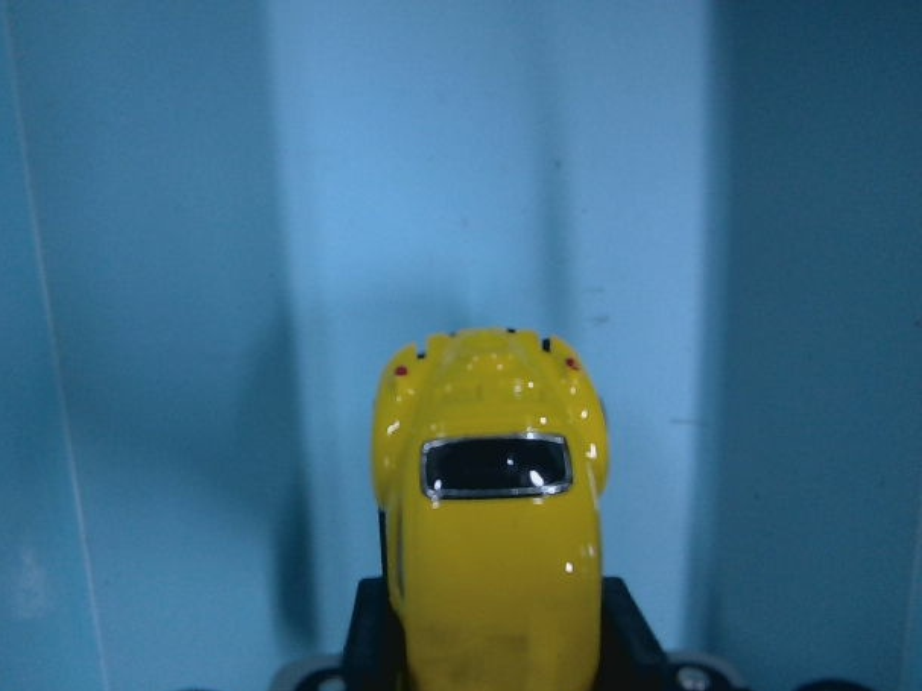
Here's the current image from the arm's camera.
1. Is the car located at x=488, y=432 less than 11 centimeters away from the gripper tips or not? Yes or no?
yes
